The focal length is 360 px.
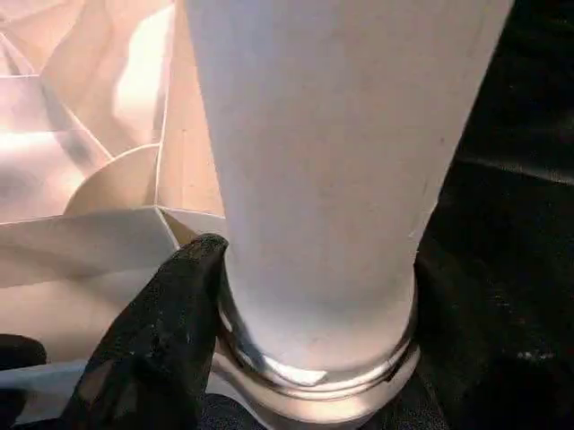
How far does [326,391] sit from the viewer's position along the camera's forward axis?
0.266 ft

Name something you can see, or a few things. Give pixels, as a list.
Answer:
- leg (332, 160)
